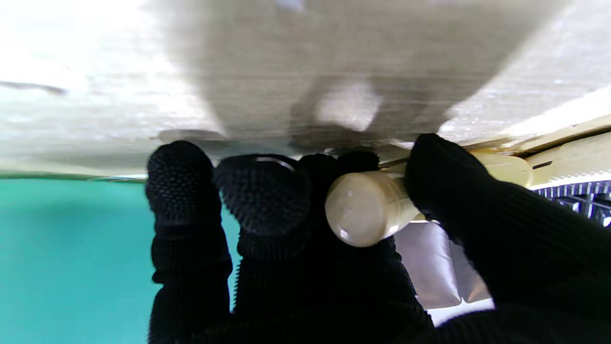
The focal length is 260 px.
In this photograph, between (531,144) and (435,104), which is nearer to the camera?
(435,104)

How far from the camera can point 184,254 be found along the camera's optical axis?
0.08m

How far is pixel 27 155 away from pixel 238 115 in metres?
0.07

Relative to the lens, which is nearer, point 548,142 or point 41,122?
point 41,122

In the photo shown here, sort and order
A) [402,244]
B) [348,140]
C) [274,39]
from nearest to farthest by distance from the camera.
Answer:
[274,39]
[348,140]
[402,244]

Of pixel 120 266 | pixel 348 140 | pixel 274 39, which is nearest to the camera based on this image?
pixel 274 39

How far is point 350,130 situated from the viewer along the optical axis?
7.9cm

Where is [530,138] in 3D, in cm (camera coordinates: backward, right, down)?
(-11.2, 9.4, -1.3)

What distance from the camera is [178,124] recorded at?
6.4cm

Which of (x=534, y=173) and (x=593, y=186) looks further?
(x=534, y=173)

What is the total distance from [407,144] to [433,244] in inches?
19.96

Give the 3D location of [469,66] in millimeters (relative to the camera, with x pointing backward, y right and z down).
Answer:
(-48, 29, -19)

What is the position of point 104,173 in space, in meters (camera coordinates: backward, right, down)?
(-0.107, -0.086, 0.002)

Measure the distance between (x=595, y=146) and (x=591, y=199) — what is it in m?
0.02

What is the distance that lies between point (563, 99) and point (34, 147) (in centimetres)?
14.4

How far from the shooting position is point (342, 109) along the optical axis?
0.206 feet

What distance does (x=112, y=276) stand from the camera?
0.11 metres

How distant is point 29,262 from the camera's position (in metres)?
0.09

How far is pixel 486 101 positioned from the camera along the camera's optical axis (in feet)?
0.22

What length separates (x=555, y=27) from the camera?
1.53 inches

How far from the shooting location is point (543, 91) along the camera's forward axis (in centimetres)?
6.3

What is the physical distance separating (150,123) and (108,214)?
79mm

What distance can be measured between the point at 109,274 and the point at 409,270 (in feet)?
1.72
